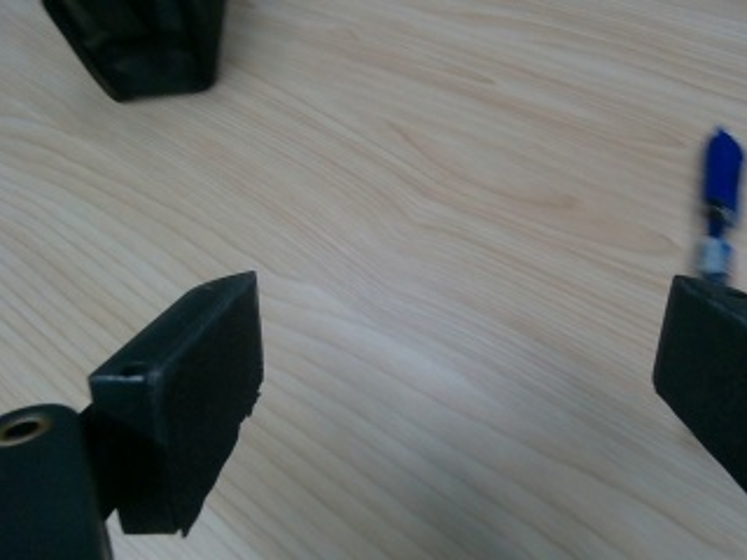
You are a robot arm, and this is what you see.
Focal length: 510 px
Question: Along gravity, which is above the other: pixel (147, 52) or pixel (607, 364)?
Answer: pixel (147, 52)

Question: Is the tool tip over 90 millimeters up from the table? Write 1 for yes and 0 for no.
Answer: 0

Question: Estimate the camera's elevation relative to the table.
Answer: ~152 millimeters

